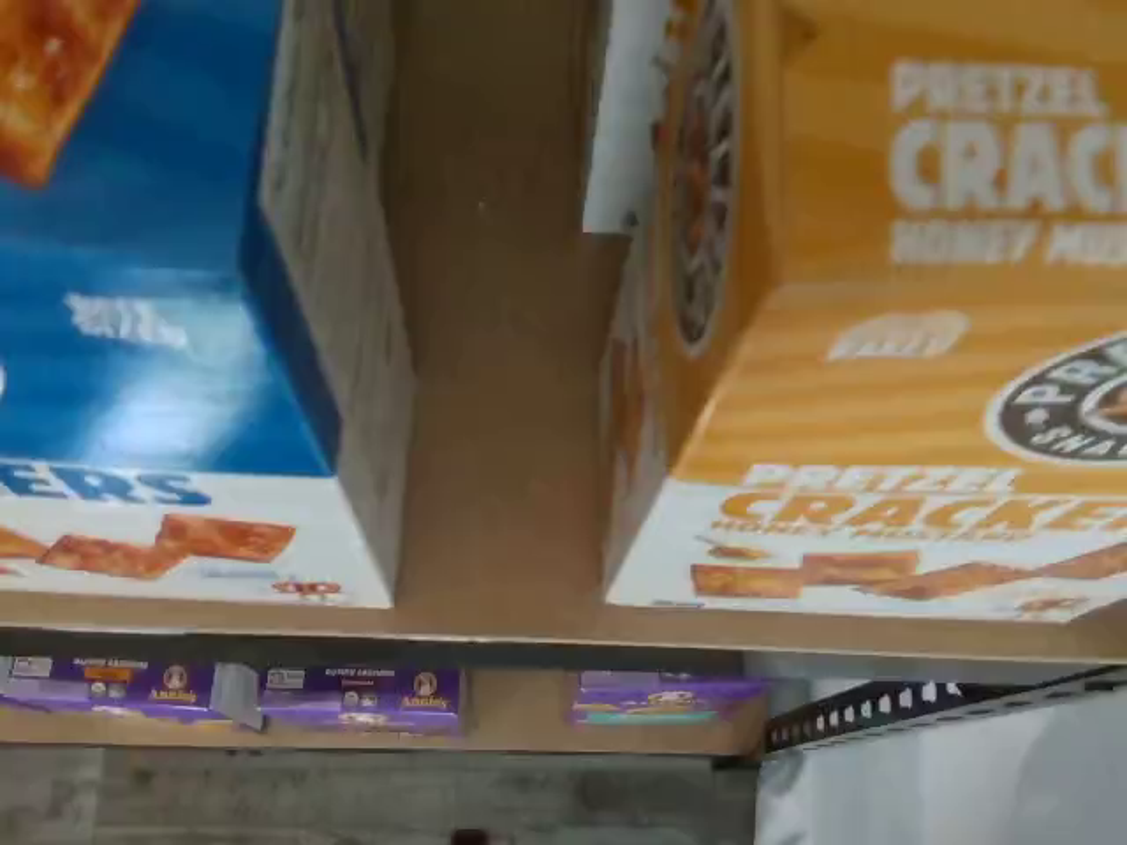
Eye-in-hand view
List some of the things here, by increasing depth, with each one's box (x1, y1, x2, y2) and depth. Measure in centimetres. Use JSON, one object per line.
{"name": "orange pretzel cracker box", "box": [602, 0, 1127, 621], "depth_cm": 14.0}
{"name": "blue cracker box", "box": [0, 0, 414, 607], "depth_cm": 14.9}
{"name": "black metal shelf bracket", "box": [764, 667, 1127, 759], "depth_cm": 66.8}
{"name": "purple cracker box", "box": [0, 657, 262, 729], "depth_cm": 73.7}
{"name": "purple cracker box", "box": [261, 667, 463, 734], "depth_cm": 74.8}
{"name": "purple cracker box", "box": [572, 671, 766, 725], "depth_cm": 79.1}

